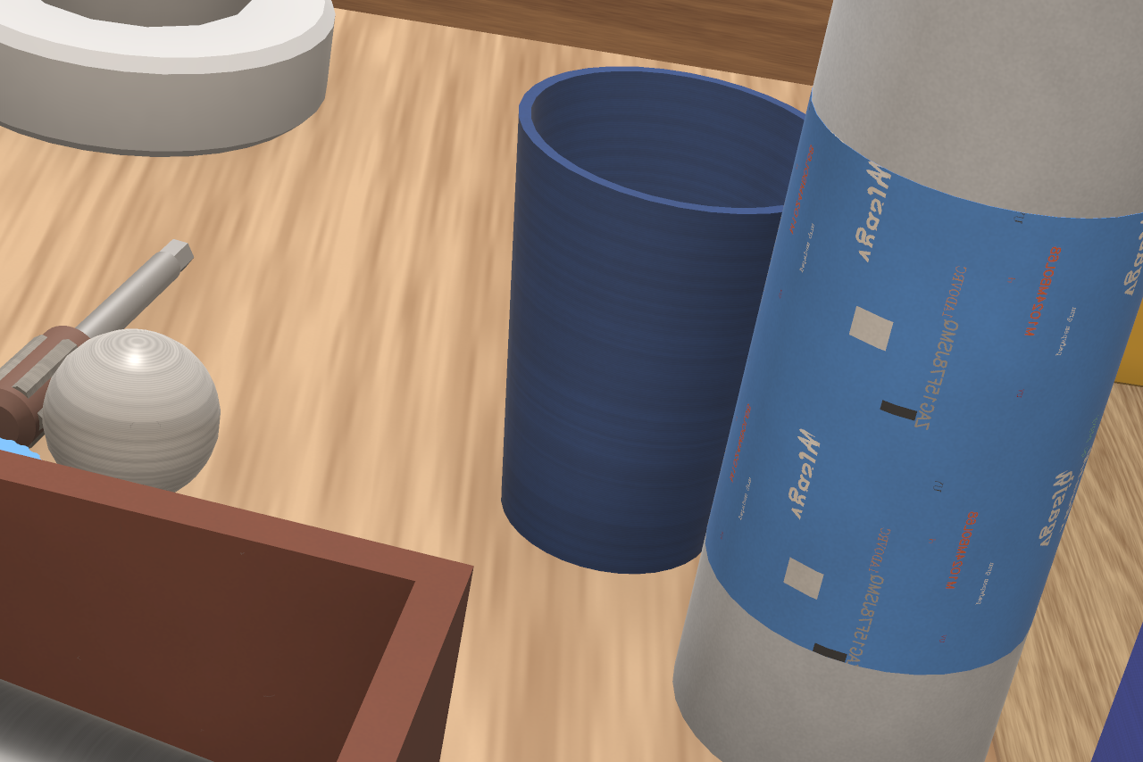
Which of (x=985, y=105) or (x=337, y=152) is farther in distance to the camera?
(x=337, y=152)

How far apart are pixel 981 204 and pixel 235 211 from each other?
1.082ft

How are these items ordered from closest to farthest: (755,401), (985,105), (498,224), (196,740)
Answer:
1. (985,105)
2. (196,740)
3. (755,401)
4. (498,224)

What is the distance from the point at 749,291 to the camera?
501 mm

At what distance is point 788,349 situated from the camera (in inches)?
17.60

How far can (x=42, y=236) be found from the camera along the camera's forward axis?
0.648 meters

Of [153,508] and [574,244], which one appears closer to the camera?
[153,508]

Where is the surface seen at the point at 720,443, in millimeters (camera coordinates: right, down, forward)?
(36, 15, 532)

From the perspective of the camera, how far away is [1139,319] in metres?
2.023

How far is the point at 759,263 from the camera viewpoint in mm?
497

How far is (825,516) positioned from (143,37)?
343mm

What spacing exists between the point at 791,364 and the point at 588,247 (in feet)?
0.231

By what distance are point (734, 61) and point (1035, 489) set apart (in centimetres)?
99.4

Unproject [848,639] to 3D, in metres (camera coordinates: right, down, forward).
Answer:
(0.059, 0.055, 0.461)

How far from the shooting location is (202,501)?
414 millimetres

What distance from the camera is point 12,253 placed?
0.636 m

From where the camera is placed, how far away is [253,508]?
0.546 meters
